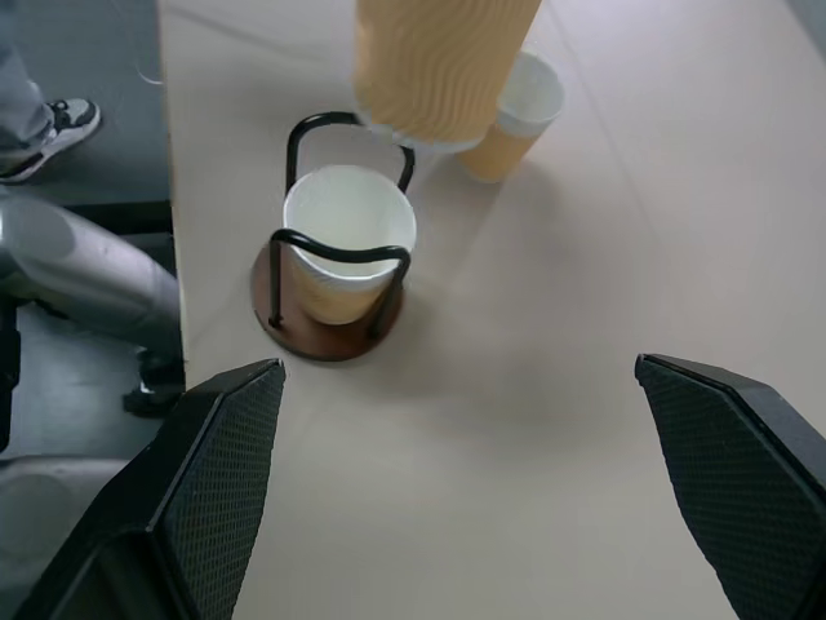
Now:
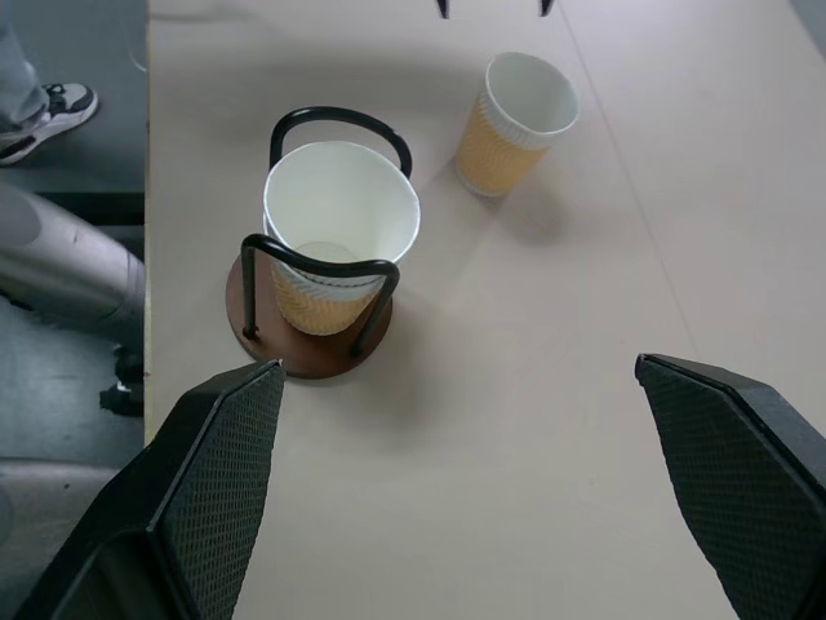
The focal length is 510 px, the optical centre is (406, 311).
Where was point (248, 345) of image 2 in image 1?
[274, 333]
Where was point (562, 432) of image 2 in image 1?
[567, 399]
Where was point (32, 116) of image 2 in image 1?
[39, 134]
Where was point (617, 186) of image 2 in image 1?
[609, 168]
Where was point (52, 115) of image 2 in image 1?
[57, 131]
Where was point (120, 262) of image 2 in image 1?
[146, 270]
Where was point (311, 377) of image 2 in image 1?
[329, 360]
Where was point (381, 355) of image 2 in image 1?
[396, 337]
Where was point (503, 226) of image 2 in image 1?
[503, 212]
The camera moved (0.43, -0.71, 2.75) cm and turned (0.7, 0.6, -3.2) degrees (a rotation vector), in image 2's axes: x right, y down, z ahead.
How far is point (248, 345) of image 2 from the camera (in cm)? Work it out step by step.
Same point in image 1: (274, 333)
Lens distortion: small
Without the rotation = (274, 333) rotated by (-0.7, -0.6, 3.2) degrees = (267, 332)
Parallax in x = 267 − 248 = 19 px
Pixels from centre = 267 − 406 = -139 px
Depth = (focal length × move right − pixels from centre × move ahead) ÷ parallax = (510 × 0.43 − (-139) × 2.75) ÷ 19 = (219.3 − (-382.25)) ÷ 19 = 601.55 ÷ 19 = 31.7 cm
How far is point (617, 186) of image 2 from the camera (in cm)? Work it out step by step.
Same point in image 1: (609, 168)
Lens distortion: small
Without the rotation = (609, 168) rotated by (-0.7, -0.6, 3.2) degrees = (610, 187)
Parallax in x = 610 − 617 = -7 px, too small to triangulate
Estimated depth ≈ 44.8 cm
